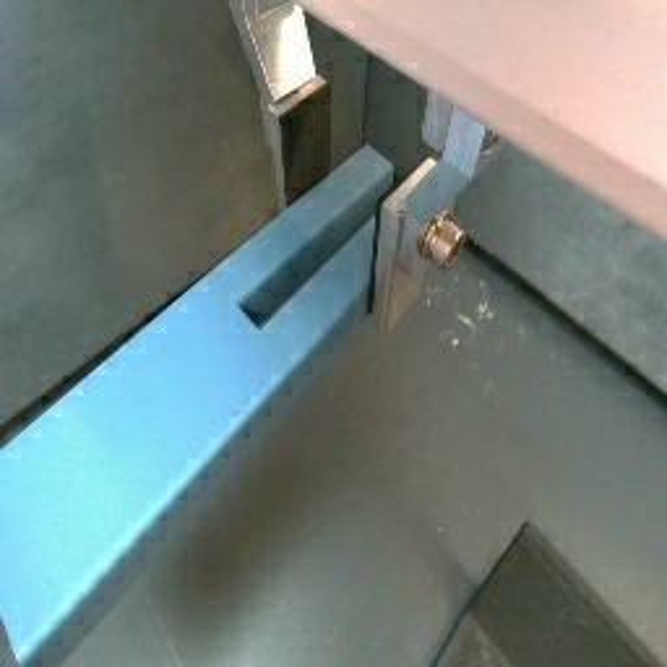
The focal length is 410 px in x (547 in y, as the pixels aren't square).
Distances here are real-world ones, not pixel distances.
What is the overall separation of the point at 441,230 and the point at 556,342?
179mm

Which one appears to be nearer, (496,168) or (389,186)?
(389,186)

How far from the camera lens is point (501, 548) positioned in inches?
7.72

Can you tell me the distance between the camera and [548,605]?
0.160 meters

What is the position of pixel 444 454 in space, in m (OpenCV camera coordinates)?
(0.064, 0.049, 0.218)

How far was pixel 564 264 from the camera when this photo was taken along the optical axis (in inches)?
9.88

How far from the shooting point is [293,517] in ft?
0.662

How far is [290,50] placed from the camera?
0.429 feet

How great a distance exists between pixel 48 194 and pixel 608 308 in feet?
1.055

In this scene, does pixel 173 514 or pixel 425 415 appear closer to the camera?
pixel 173 514

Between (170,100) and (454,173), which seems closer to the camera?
(454,173)

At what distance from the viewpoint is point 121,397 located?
10.8cm

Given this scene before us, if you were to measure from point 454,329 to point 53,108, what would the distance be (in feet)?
0.812

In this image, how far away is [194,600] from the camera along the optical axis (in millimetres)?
184

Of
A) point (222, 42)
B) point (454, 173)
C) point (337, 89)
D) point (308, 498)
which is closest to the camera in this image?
point (454, 173)

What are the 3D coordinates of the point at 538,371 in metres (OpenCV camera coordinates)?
(0.127, 0.017, 0.243)

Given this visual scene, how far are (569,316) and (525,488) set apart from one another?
92 mm

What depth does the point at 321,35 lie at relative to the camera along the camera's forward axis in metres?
0.297

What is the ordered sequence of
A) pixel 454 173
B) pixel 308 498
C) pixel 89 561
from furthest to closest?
pixel 308 498
pixel 454 173
pixel 89 561

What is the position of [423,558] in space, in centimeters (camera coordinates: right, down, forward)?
(4.7, 8.1, 19.4)

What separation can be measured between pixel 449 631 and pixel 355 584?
4.4 cm

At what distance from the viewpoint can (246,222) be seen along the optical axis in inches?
10.90

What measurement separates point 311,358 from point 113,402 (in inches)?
2.17
